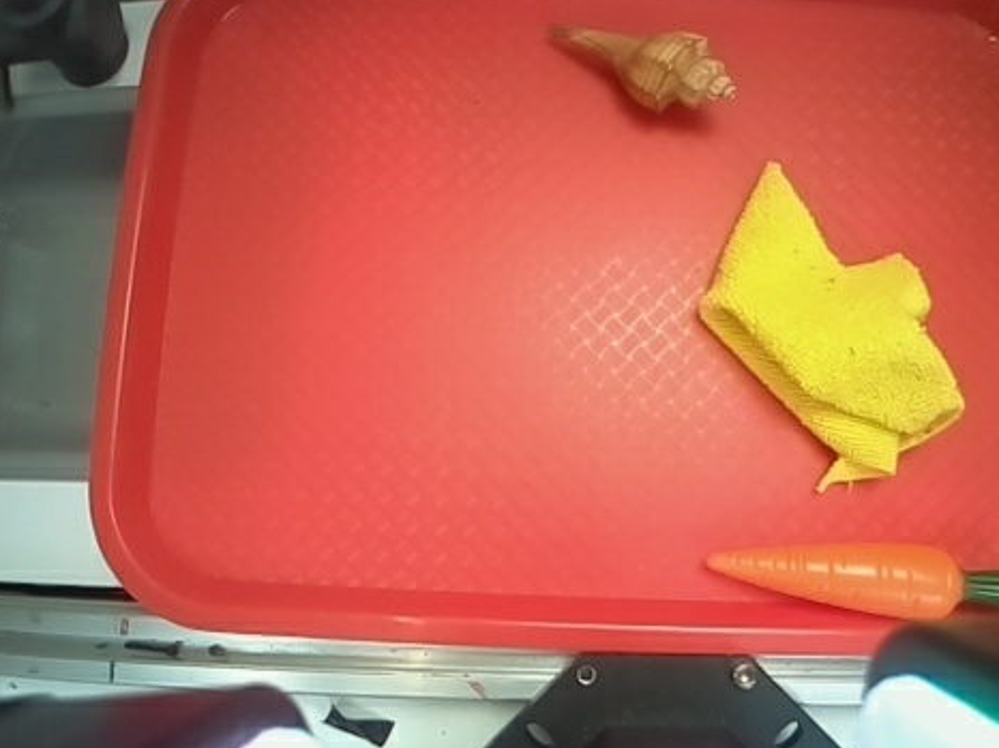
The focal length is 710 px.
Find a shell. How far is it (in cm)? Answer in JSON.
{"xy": [650, 65], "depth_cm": 27.3}
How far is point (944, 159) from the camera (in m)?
0.304
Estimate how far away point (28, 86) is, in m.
0.312
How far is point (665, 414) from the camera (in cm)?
29.0
